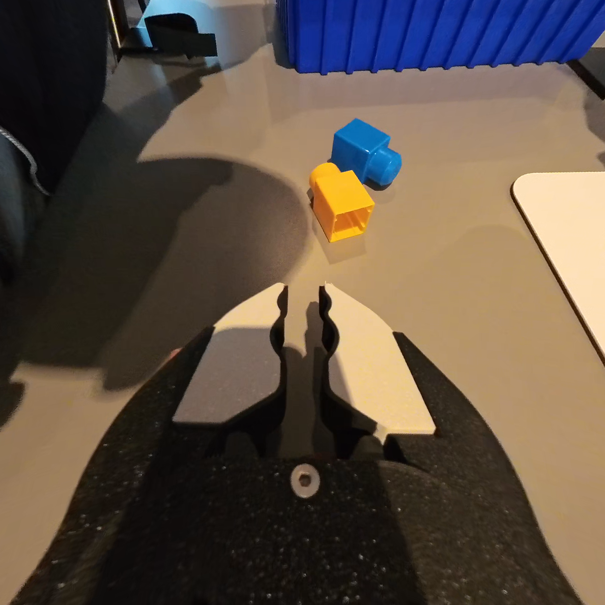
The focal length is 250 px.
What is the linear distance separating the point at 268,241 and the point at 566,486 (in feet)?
0.771

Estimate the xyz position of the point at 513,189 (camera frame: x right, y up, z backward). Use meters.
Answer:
(0.190, 0.102, -0.229)

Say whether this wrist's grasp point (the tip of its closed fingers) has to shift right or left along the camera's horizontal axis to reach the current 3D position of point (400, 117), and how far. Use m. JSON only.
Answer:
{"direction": "right", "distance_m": 0.107}

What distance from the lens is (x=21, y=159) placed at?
0.185m

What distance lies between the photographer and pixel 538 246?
0.677 ft

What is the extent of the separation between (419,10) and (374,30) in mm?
47

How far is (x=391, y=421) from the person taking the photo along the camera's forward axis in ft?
0.214

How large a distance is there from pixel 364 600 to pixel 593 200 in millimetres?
339

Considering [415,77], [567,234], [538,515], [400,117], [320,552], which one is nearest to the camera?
[320,552]

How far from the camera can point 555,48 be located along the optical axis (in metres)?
0.323

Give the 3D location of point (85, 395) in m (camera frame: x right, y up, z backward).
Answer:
(-0.130, -0.056, -0.152)

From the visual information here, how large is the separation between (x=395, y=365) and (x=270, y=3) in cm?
59.4

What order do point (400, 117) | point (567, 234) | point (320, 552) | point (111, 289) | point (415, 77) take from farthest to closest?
1. point (415, 77)
2. point (400, 117)
3. point (567, 234)
4. point (111, 289)
5. point (320, 552)

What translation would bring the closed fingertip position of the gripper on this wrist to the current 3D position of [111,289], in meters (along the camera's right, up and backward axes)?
(-0.138, 0.001, -0.038)

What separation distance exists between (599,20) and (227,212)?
499mm

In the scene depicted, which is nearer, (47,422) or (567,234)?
(47,422)

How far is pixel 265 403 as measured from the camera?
6.8 cm

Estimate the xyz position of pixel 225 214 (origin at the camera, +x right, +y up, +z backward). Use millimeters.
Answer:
(-65, 75, -215)

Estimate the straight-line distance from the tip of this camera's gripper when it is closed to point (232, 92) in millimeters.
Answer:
291

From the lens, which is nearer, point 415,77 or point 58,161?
point 58,161

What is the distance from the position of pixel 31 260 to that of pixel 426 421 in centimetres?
27.5

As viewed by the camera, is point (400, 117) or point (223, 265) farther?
point (400, 117)

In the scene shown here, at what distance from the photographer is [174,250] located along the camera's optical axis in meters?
0.198

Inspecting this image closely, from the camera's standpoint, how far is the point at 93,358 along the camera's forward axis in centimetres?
16.1

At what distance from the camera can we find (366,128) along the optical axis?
218 millimetres

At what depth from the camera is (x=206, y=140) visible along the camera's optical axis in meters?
0.257

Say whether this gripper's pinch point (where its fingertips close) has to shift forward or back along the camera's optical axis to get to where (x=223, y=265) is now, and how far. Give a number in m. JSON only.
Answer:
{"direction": "forward", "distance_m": 0.049}
